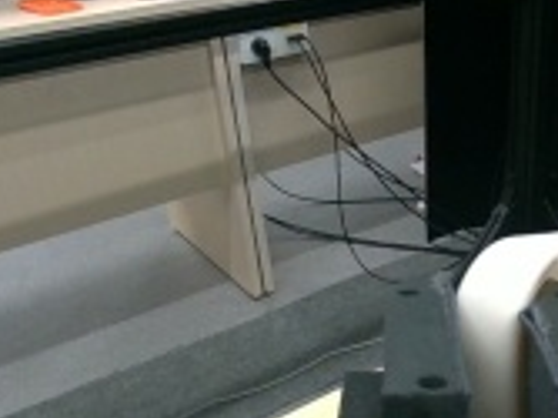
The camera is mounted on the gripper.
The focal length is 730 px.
depth of the point at (8, 369):
182 cm
the point at (235, 148) depth value:
173 cm
the point at (426, 51) observed depth:
146 cm
closer one (the point at (482, 336), the point at (75, 245)):
the point at (482, 336)
the point at (412, 329) camera range:
9 cm
sensor-to-point at (382, 209) distance:
227 cm
